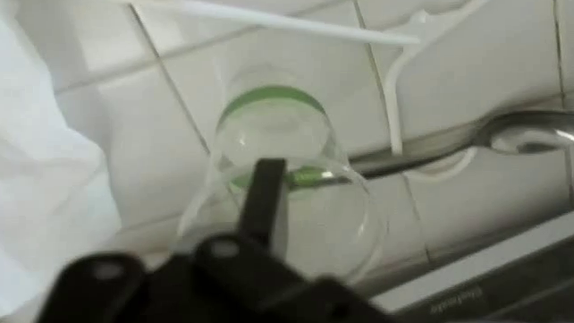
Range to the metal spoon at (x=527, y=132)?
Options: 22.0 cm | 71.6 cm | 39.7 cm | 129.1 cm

39.7 cm

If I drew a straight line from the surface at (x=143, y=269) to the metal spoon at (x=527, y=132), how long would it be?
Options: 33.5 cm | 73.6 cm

33.5 cm

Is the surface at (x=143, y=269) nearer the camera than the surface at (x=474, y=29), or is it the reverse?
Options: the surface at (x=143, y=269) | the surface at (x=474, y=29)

the surface at (x=143, y=269)

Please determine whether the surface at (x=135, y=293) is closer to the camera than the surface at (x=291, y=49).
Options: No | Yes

Yes

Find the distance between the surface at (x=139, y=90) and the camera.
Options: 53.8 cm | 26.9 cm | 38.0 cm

38.0 cm

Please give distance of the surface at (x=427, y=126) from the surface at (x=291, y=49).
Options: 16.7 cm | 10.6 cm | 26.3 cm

10.6 cm

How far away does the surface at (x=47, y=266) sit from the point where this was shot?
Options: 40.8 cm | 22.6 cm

40.8 cm

